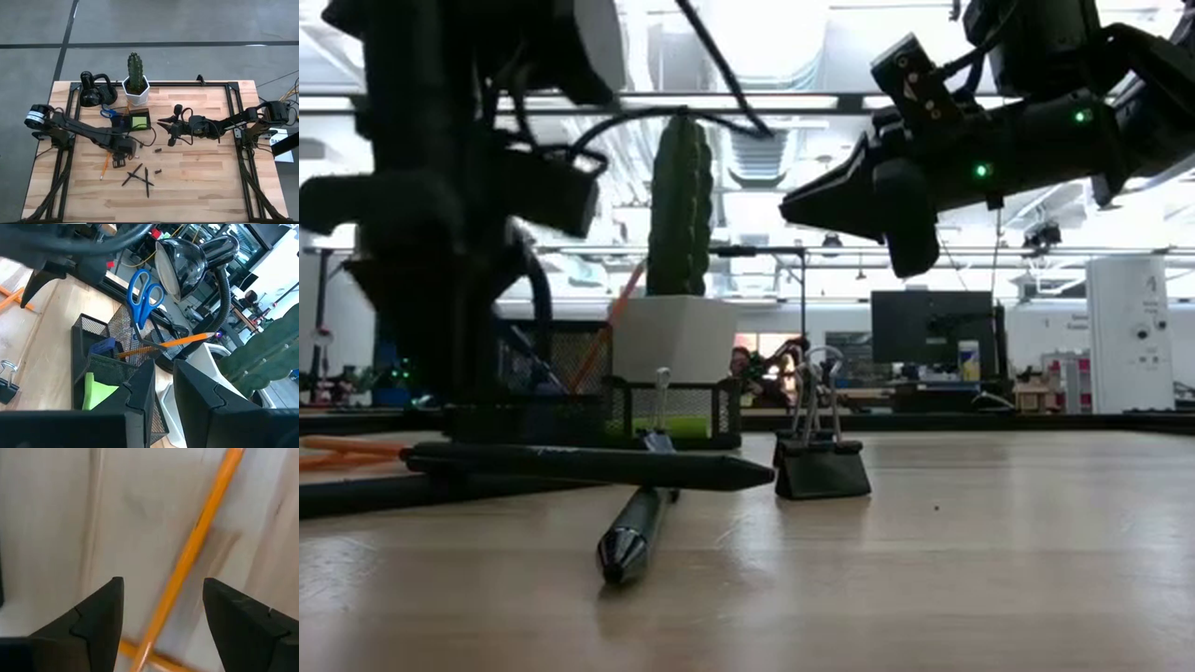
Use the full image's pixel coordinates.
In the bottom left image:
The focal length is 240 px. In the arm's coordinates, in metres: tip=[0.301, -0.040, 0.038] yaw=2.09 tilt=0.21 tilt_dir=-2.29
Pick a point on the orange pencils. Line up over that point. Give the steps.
Orange pencils: at (201, 537)
Going straight down, the gripper lands at: (163, 567)
Offset right in the picture ~ 0.021 m
Offset up in the picture ~ 0.019 m
Picture right, in the arm's axes = (cos(yaw), sin(yaw)) = (cos(2.09), sin(2.09)) = (-0.496, 0.868)
Picture up, in the arm's axes = (-sin(yaw), cos(yaw)) = (-0.868, -0.496)
Move = offset right * picture right + offset up * picture up = 0.021 * (-0.496, 0.868) + 0.019 * (-0.868, -0.496) = (-0.027, 0.009) m
New position = tip + move = (0.301, -0.040) + (-0.027, 0.009) = (0.274, -0.031) m
Length of the move = sqrt((-0.027)**2 + 0.009**2) = 0.028 m
Lined up before the move (within 0.02 m)? 0.028 >= 0.02, so no
